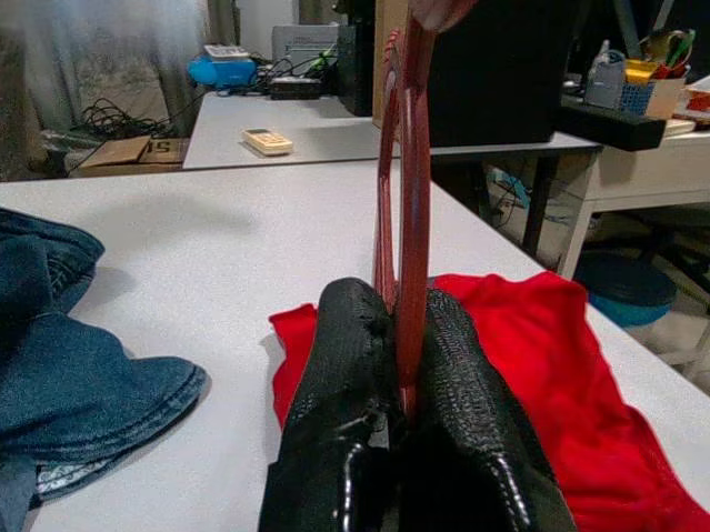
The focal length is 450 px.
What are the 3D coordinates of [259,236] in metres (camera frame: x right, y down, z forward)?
(-0.097, -0.030, 0.455)

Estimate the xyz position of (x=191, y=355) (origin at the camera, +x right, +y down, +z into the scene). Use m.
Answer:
(-0.106, 0.058, 0.291)

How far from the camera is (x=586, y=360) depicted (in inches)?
8.60

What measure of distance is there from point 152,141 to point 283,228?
1149mm

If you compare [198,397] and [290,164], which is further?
[290,164]

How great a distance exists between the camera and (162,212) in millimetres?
503

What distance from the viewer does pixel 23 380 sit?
0.213m

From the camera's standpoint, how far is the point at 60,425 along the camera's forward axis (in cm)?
20.9

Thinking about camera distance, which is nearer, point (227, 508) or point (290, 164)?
point (227, 508)

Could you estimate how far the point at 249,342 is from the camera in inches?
12.01

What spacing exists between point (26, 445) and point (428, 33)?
9.56 inches

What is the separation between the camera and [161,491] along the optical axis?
208 millimetres

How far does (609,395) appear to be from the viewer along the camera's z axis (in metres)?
0.221

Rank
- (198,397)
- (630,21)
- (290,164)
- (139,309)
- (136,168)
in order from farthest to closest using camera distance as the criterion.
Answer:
1. (136,168)
2. (630,21)
3. (290,164)
4. (139,309)
5. (198,397)

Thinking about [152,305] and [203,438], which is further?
[152,305]

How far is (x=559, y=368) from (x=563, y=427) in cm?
2.9

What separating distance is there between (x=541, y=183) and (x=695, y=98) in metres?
0.403

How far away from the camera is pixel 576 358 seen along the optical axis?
217mm

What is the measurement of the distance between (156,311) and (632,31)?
0.970m

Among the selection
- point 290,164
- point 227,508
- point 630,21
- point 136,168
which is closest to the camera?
point 227,508

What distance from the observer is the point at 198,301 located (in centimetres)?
34.6

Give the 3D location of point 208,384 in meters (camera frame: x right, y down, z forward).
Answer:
(-0.088, 0.071, 0.269)

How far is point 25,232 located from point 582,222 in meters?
0.890
